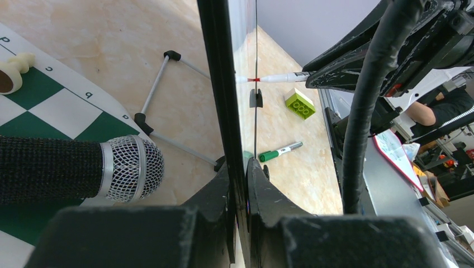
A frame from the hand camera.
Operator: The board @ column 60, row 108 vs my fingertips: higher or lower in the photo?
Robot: higher
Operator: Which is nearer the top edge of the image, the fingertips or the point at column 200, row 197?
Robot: the fingertips
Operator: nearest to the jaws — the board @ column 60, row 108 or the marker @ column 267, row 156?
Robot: board
